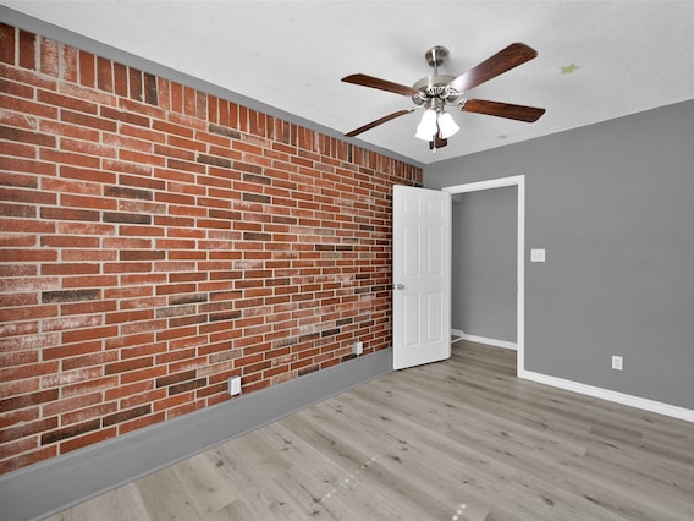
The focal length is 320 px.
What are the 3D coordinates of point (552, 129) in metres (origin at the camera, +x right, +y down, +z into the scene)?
(1.94, -1.23, 2.95)

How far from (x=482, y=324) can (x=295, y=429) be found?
3.27 metres

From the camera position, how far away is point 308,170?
2.82 m

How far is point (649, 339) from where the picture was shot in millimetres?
2537

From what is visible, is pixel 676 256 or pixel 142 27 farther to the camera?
pixel 676 256

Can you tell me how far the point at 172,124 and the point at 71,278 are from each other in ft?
3.52

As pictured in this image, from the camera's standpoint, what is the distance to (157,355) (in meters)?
1.99

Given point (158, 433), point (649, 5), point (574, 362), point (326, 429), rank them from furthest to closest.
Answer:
point (574, 362), point (326, 429), point (158, 433), point (649, 5)

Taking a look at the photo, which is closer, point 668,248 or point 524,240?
point 668,248

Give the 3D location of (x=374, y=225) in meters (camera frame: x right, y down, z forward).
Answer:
(0.31, -0.38, 3.45)

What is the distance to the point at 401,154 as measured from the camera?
3.72 m

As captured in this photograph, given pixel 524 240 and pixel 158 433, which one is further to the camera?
pixel 524 240

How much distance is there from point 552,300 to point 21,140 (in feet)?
13.1

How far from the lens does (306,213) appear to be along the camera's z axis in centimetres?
280

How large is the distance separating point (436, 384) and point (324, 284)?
1491 millimetres

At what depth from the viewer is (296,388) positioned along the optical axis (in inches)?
105

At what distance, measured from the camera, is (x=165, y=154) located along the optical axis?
2.03 metres

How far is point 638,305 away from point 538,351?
3.04 feet

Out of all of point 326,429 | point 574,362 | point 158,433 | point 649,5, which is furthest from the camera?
point 574,362

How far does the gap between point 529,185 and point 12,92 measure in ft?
12.5

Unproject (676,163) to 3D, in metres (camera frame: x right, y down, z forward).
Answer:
(2.59, -0.76, 2.43)

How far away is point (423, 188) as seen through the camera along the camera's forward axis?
12.2ft

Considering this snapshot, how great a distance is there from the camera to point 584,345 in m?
2.86
